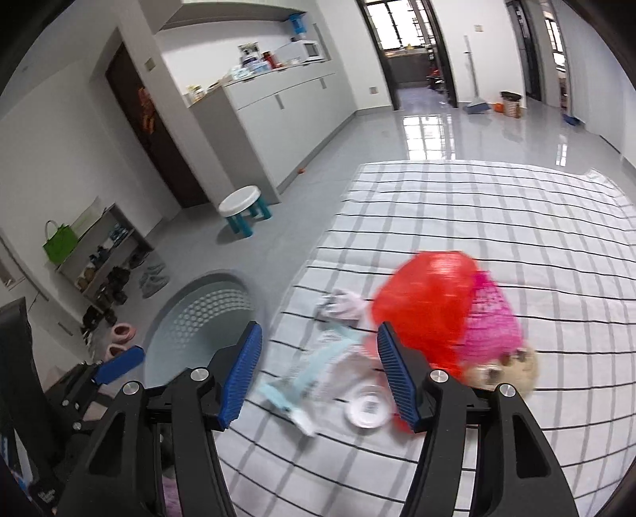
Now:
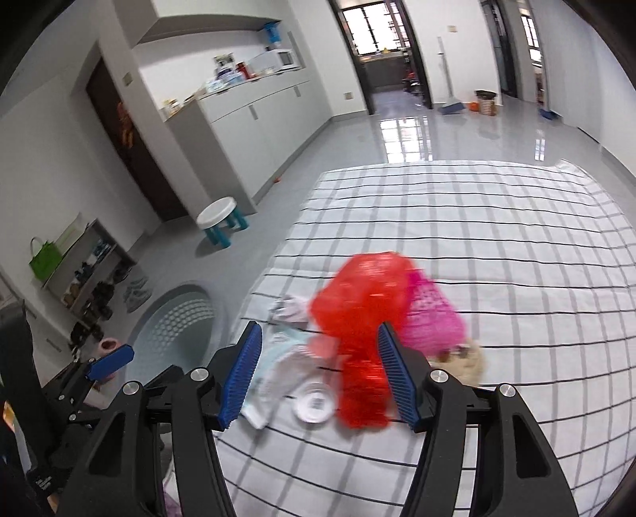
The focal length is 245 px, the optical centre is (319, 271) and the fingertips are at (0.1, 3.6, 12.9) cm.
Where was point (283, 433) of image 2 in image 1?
[332, 438]
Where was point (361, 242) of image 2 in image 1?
[409, 238]
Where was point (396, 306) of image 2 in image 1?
[464, 308]
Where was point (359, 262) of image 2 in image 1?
[428, 260]
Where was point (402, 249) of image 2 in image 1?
[453, 248]
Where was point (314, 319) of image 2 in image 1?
[370, 317]
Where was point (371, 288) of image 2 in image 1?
[445, 288]
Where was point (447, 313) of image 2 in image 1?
[509, 317]
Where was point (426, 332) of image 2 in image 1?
[490, 335]
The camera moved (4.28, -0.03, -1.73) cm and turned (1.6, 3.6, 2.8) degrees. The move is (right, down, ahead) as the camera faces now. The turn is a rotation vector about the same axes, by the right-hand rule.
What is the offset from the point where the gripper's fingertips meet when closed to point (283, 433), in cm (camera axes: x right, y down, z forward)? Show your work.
Same point in image 1: (332, 438)
Lens distortion: too large to triangulate
Depth ≈ 19.9 cm
Right of the camera ≈ -3.5 cm
Down from the camera ≈ 15.8 cm
From the fingertips = (right, down, depth) − fingertips = (-3.5, 15.8, 19.9) − (0.1, 3.6, 12.9) = (-3.6, 12.2, 7.0) cm
Would closing now pinch that exact spot? no
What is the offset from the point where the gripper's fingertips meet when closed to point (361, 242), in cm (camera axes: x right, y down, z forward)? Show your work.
Same point in image 1: (409, 238)
Lens distortion: too large to triangulate
Depth ≈ 34.8 cm
Right of the camera = (x − centre x) × depth ÷ focal length = (361 − 319) × 34.8 ÷ 245 = 6.0 cm
Down from the camera = (y − centre y) × depth ÷ focal length = (242 − 271) × 34.8 ÷ 245 = -4.1 cm
From the fingertips = (right, down, depth) − fingertips = (6.0, -4.1, 34.8) − (0.1, 3.6, 12.9) = (5.9, -7.7, 21.9) cm
Would closing now pinch that exact spot? no
